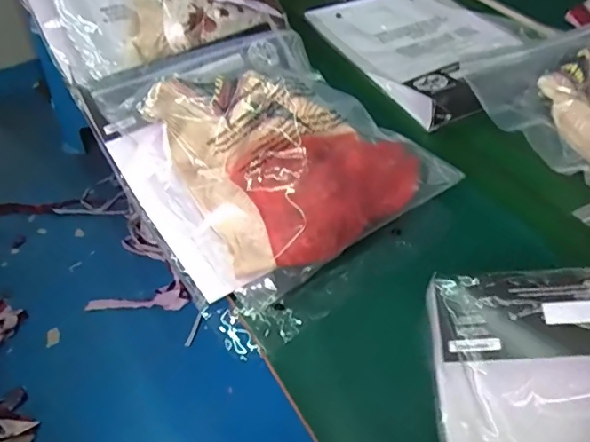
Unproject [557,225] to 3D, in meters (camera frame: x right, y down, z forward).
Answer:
(0.295, 0.005, 0.560)

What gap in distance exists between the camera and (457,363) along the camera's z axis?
433mm

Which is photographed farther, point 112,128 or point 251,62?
point 251,62

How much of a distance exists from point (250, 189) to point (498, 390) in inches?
12.55

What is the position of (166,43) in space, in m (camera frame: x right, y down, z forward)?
(-0.195, -0.269, 0.756)

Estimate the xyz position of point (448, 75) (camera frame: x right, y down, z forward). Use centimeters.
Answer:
(22.3, -21.2, 72.5)

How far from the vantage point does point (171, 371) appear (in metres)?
1.283

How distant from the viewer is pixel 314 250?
1.710 ft

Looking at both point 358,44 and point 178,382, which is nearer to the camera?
point 358,44

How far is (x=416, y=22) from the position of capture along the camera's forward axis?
91.6 centimetres

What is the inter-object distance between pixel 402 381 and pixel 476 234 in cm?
19.3

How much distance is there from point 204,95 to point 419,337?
394 mm

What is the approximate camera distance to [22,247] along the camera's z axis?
1.532m

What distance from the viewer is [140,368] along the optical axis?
4.335 feet

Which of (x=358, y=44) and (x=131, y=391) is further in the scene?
(x=131, y=391)

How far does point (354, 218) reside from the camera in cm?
53.7

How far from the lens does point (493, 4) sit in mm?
946

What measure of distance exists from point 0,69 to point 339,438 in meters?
2.084

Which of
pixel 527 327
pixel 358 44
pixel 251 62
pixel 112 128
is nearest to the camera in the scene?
pixel 527 327

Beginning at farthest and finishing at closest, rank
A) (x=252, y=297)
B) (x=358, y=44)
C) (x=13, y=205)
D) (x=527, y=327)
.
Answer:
(x=13, y=205) → (x=358, y=44) → (x=252, y=297) → (x=527, y=327)

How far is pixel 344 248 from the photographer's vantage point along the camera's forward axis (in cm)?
53.9

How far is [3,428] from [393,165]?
110.8cm

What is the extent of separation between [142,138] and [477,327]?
0.461m
